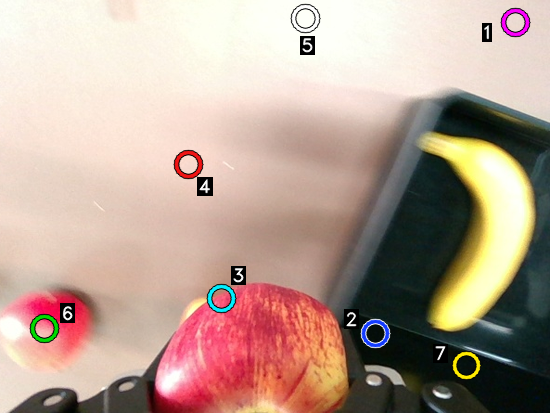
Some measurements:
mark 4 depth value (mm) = 341
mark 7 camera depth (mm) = 355
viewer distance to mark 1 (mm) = 268
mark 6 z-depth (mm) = 365
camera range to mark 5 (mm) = 285
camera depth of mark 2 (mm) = 356
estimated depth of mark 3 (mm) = 127
